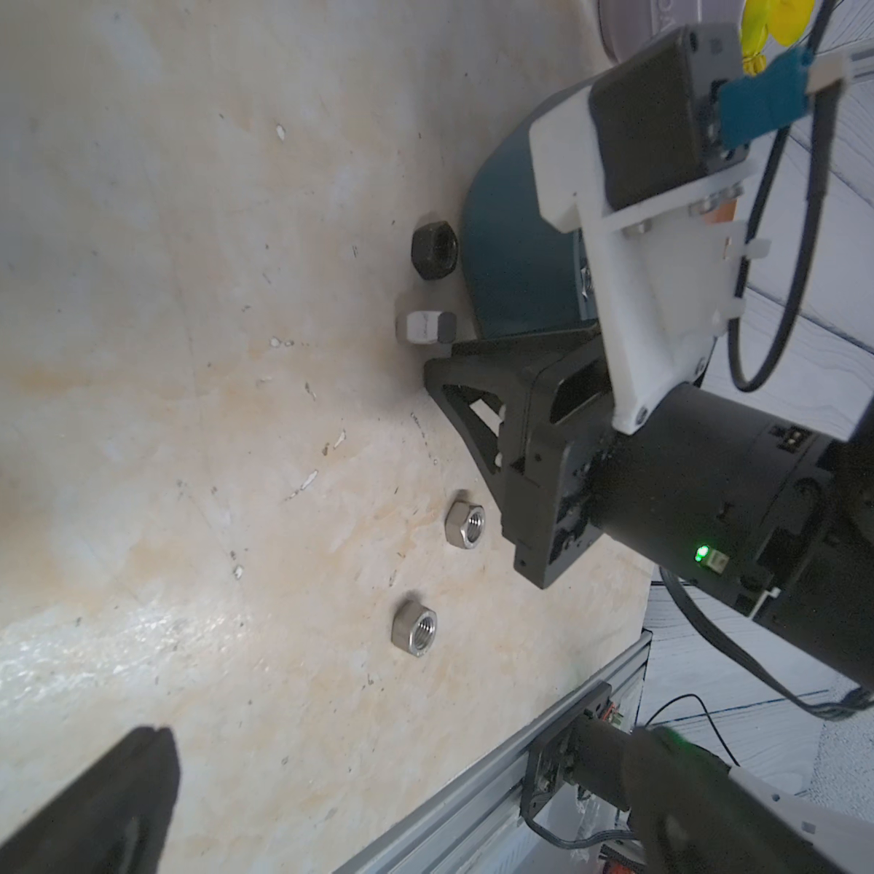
> The black nut seen at [435, 241], relative to the gripper: left side or right side?
Options: left | right
right
> From this vantage point, how far off is the black nut seen at [435, 241]?
Options: 21.9 cm | 11.7 cm
21.9 cm
> teleop check: sideways distance from claw to the silvery nut seen at [465, 523]?
Options: 4.4 cm left | 4.4 cm right
4.4 cm right
